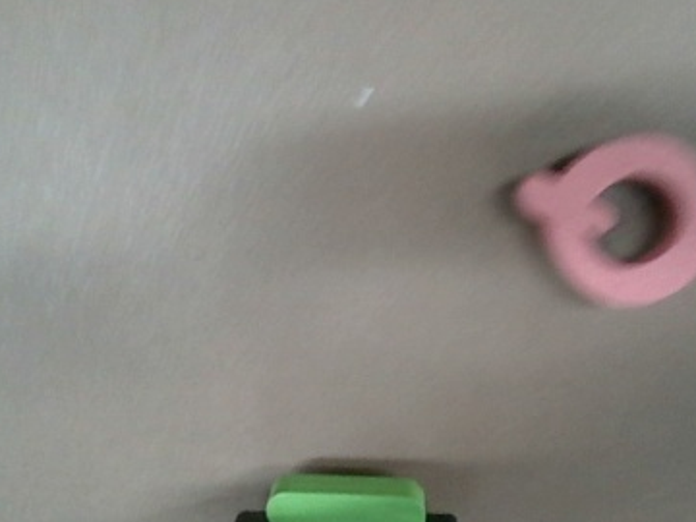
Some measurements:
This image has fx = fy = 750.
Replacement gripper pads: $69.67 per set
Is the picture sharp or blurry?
The picture is rather blurry, with soft edges on the objects.

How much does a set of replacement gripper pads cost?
A set of replacement gripper pads costs $69.67.

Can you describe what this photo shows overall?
A plain grey-brown surface fills most of the view, with a pink piece shaped like the letter Q near the right edge. A bright green object with a rounded top is partly visible at the bottom, with small dark parts on either side of it. There is also a small pale mark on the surface near the top.

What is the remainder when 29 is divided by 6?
The remainder is 5

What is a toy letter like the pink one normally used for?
Learning the alphabet and spelling

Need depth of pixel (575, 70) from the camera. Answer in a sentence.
I'd estimate 0.149 metres.

